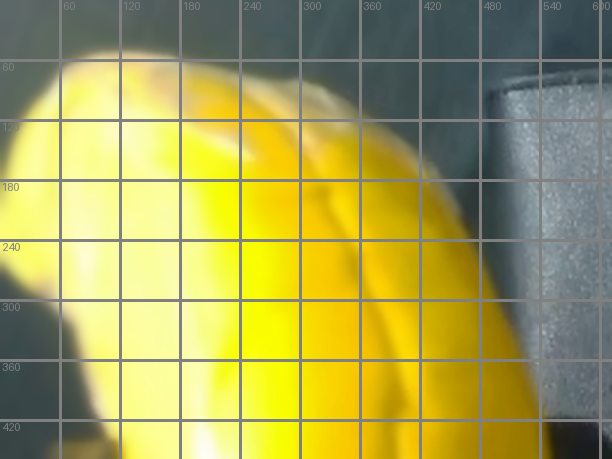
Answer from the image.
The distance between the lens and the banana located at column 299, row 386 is 0.091 meters.
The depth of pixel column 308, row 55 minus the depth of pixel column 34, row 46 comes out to -0.161 meters.
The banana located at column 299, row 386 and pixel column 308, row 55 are 0.370 meters apart.
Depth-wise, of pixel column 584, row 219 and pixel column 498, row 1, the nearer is pixel column 584, row 219.
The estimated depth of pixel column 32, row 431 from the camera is 0.530 meters.
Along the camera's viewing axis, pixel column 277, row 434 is 0.090 meters out.
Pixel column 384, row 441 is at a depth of 0.089 meters.
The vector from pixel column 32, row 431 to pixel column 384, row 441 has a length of 0.457 meters.
